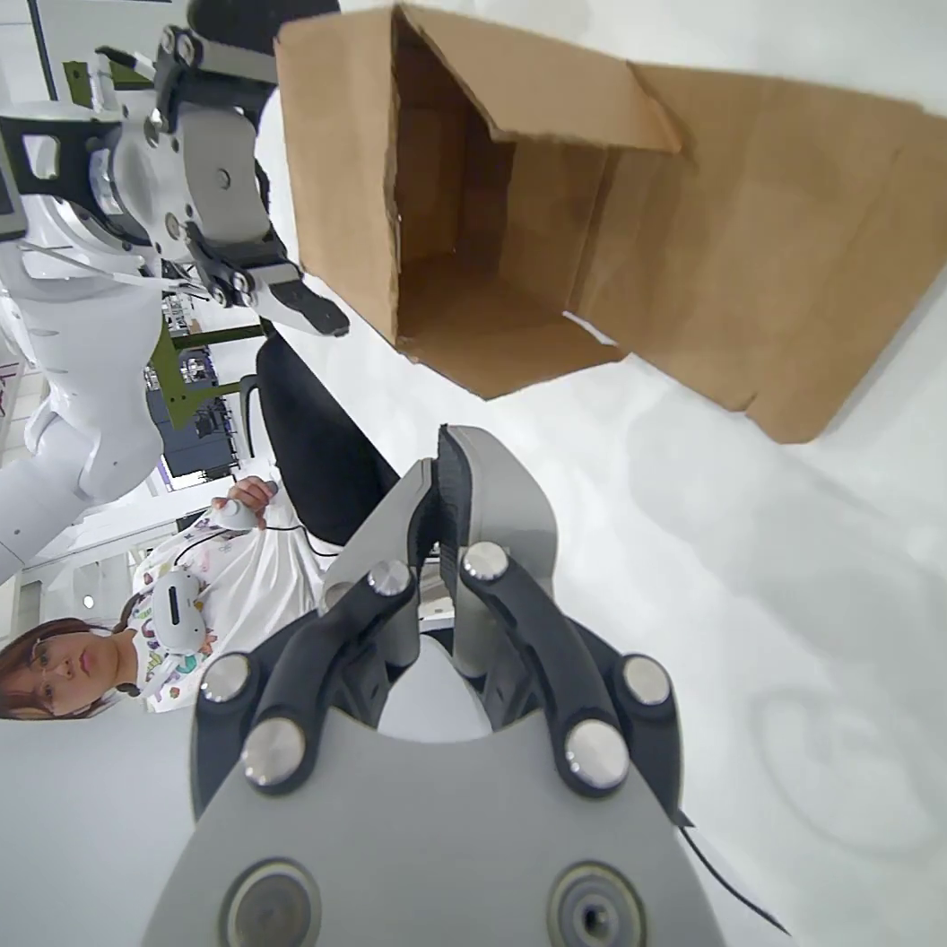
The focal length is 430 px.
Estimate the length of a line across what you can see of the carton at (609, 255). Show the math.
Physical size: about 9.1 cm
Edges: (588, 368), (647, 63)
Size in pixels = sqrt((647 - 588)^2 + (368 - 63)^2) = 311 px
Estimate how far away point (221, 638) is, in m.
0.77
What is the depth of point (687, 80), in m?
0.11
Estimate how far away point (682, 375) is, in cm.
14.2
